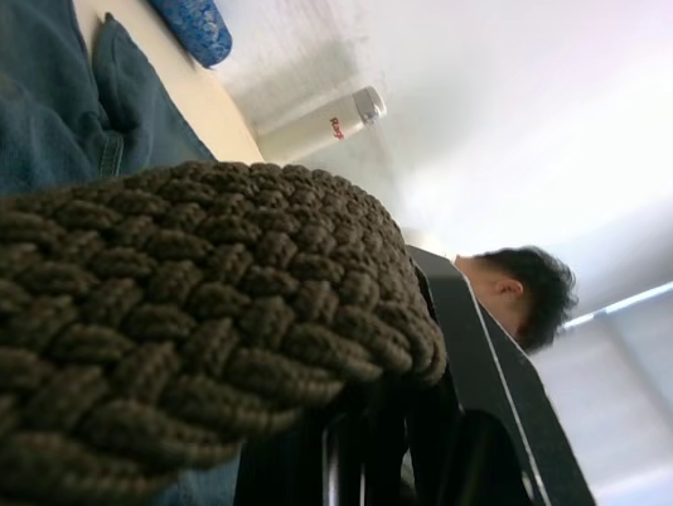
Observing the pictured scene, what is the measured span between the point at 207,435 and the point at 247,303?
0.58 inches

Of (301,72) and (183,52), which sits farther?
(301,72)

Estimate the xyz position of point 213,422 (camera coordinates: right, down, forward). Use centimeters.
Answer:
(-1.3, 1.7, 5.0)

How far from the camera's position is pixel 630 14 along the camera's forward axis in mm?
834

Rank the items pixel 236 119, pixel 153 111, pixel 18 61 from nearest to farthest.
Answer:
pixel 18 61, pixel 153 111, pixel 236 119

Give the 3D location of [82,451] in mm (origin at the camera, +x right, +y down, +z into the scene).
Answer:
(-24, 18, 45)

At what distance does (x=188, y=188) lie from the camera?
65 millimetres

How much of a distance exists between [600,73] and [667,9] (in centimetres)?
13.7

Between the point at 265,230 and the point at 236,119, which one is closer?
the point at 265,230

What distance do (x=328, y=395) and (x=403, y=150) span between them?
0.939 metres

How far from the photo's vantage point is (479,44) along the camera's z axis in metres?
0.813

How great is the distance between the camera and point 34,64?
29.0 cm

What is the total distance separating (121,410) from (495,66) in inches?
36.33

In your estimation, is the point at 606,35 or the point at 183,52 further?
the point at 606,35

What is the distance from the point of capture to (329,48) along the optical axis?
75.2 cm

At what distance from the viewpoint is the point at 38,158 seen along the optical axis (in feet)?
0.848

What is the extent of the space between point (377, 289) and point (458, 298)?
0.057ft

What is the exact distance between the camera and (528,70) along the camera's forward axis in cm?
87.2

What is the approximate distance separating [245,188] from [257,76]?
0.738 m

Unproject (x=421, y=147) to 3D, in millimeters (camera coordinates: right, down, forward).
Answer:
(164, -206, 960)

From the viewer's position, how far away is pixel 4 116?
0.243 meters

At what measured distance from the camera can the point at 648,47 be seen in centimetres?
89.2

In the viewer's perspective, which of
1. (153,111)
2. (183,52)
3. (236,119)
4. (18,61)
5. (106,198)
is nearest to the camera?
(106,198)
